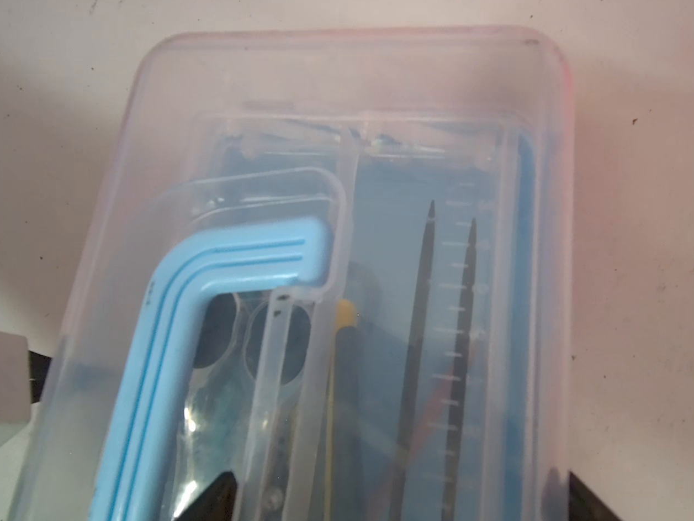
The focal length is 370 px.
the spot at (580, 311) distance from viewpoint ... 19.0 cm
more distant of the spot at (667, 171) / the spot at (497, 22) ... the spot at (497, 22)
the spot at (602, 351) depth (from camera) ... 18.2 cm
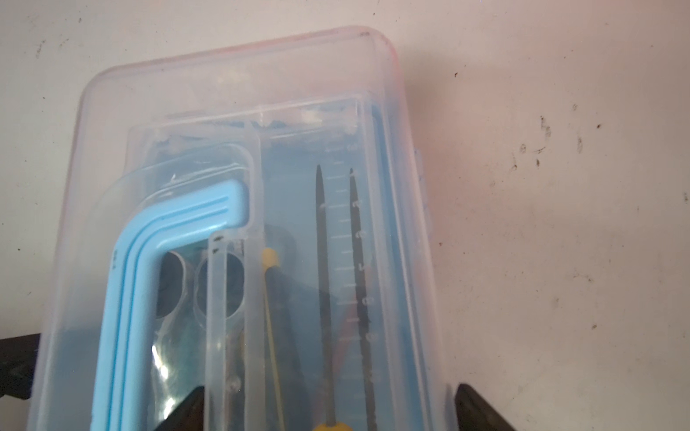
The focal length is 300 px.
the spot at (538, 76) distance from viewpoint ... 26.0 cm
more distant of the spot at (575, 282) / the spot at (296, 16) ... the spot at (296, 16)
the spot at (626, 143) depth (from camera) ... 23.8 cm
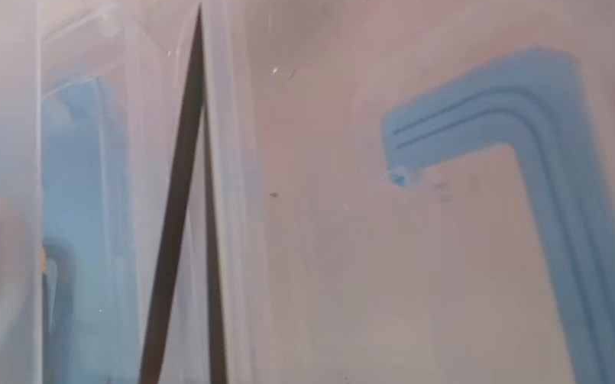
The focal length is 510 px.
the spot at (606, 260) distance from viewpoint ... 21.9 cm
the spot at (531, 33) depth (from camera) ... 24.8 cm
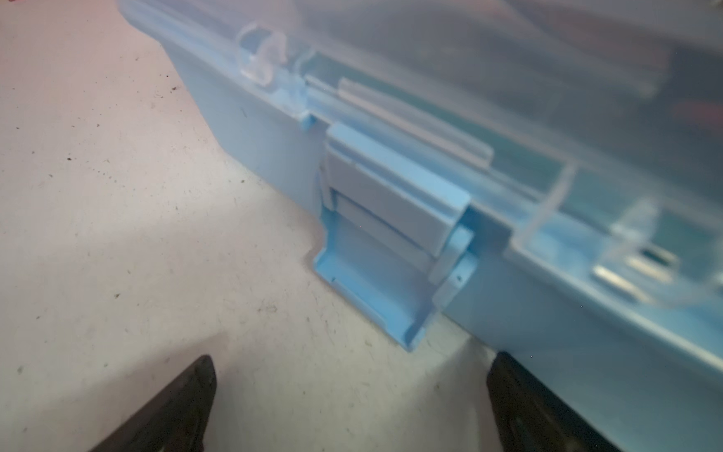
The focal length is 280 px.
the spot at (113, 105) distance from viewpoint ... 17.5 cm
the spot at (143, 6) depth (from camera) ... 8.7 cm
